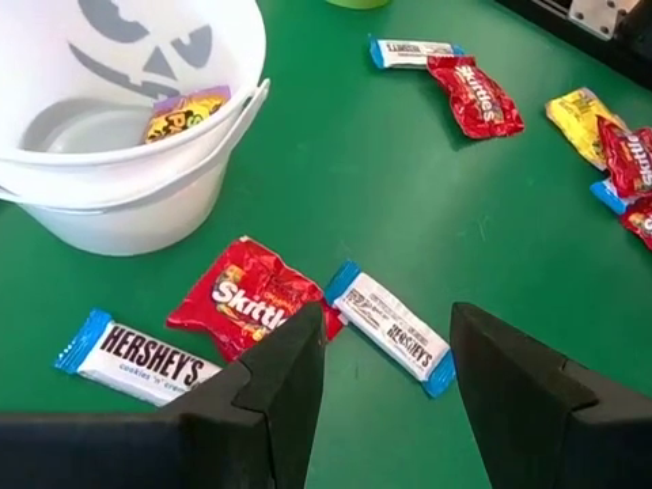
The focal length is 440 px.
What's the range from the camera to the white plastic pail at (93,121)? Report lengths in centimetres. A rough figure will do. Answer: Approximately 29 cm.
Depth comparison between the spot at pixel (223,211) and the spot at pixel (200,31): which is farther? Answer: The spot at pixel (223,211).
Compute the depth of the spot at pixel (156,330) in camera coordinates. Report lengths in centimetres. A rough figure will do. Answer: The spot at pixel (156,330) sits about 25 cm away.
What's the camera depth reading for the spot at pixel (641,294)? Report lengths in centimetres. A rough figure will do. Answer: I'd estimate 33 cm.
